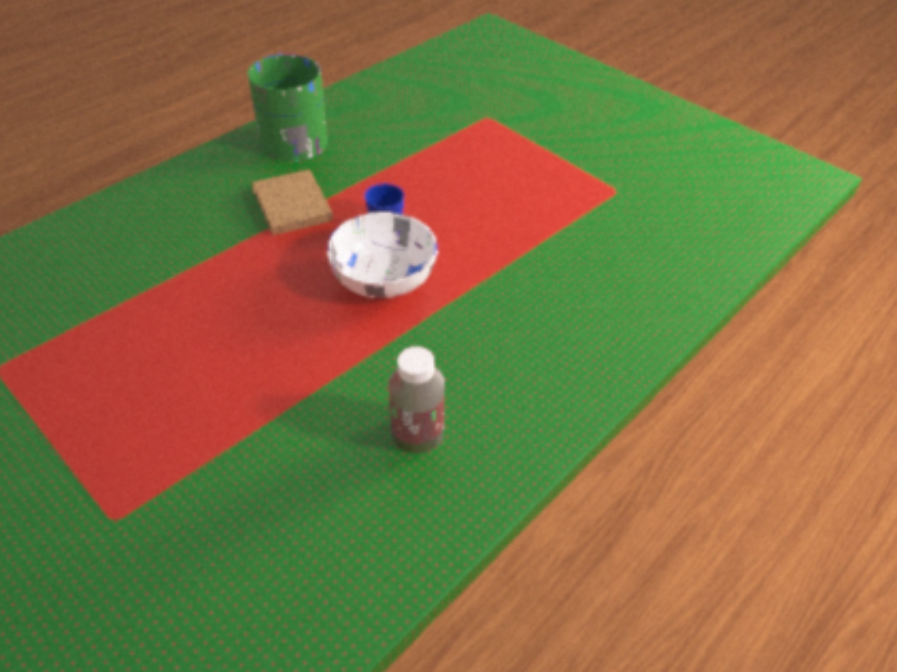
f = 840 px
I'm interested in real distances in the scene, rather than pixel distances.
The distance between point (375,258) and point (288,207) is 13.5 centimetres.
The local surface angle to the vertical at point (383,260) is 88°.
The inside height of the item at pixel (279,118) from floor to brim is 9.9 centimetres.
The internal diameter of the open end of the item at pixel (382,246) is 11.4 centimetres.
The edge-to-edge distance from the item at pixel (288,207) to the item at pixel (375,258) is 6.3 centimetres.
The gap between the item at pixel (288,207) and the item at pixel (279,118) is 4.3 centimetres.
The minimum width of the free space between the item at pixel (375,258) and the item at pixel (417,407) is 13.5 centimetres.
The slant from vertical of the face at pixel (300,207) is 89°.
